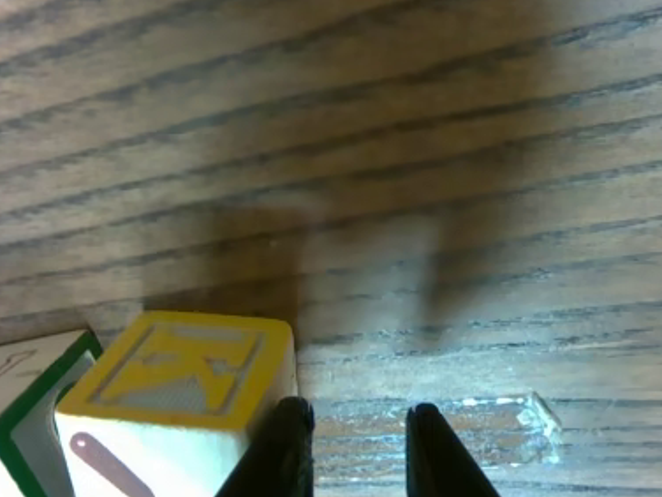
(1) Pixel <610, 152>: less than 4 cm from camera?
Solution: nope
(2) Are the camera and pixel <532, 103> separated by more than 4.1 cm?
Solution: yep
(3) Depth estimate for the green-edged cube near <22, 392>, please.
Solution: Estimated at 10.2 cm.
